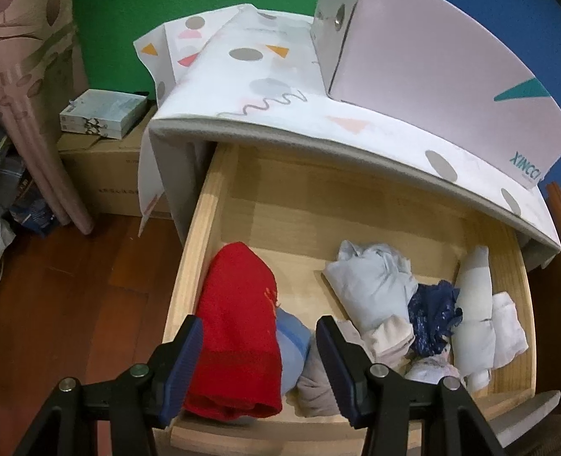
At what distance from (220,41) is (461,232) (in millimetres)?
416

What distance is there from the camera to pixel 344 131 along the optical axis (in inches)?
6.14

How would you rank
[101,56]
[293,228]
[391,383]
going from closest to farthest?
[391,383]
[293,228]
[101,56]

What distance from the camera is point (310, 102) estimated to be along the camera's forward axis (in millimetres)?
168

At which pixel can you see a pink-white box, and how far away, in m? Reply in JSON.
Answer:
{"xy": [443, 66], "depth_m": 0.137}

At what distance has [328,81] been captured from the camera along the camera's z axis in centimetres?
17.4

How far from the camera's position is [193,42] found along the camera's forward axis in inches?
11.98

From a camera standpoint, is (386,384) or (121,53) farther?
(121,53)

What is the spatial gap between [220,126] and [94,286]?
22.10 inches

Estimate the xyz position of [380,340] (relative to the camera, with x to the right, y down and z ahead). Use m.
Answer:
(0.082, 0.087, 0.181)

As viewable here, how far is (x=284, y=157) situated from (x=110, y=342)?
51.3 centimetres

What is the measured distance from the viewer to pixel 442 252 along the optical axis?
0.31 meters

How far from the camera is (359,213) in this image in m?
0.31

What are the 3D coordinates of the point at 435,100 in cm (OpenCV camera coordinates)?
(12.8, -10.6, 16.4)

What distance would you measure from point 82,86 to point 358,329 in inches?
28.65

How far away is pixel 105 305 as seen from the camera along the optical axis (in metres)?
0.47

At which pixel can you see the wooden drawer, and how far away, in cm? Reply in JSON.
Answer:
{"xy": [216, 196], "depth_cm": 19.5}

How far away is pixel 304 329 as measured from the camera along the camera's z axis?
0.19 metres

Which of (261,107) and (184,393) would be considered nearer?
(184,393)

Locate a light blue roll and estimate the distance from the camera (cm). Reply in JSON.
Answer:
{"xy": [367, 284], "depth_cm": 22.2}
